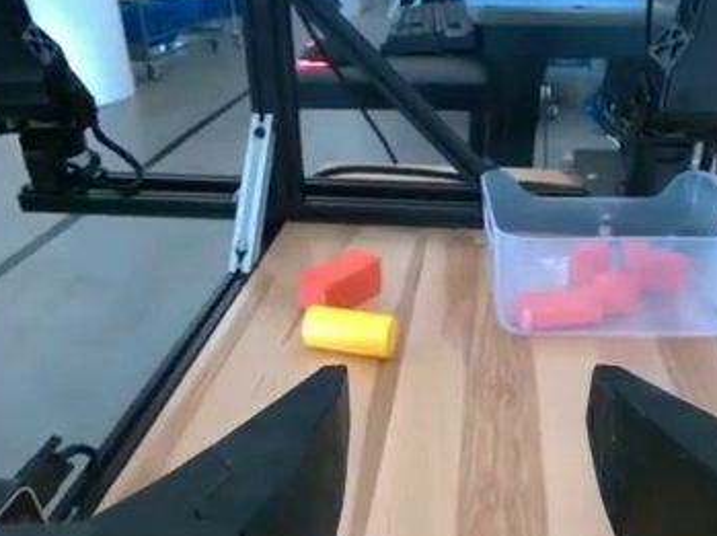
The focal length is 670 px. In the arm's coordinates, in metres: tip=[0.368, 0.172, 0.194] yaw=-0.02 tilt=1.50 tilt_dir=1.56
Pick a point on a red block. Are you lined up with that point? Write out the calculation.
Red block: at (337, 286)
Where the gripper would land if lowered vertically: below the picture
Error right in the picture: about -0.068 m
Error up in the picture: about 0.357 m
Picture right, in the arm's axes = (cos(yaw), sin(yaw)) = (cos(-0.02), sin(-0.02)) = (1.000, -0.020)
Picture up, in the arm's axes = (-sin(yaw), cos(yaw)) = (0.020, 1.000)
Move = error right * picture right + error up * picture up = -0.068 * (1.000, -0.020) + 0.357 * (0.020, 1.000) = (-0.061, 0.358) m
Goal = tip + move = (0.368, 0.172) + (-0.061, 0.358) = (0.307, 0.530) m
Length of the move = sqrt((-0.061)^2 + 0.358^2) = 0.363 m
Lined up (within 0.02 m)? 0.363 >= 0.02, so no
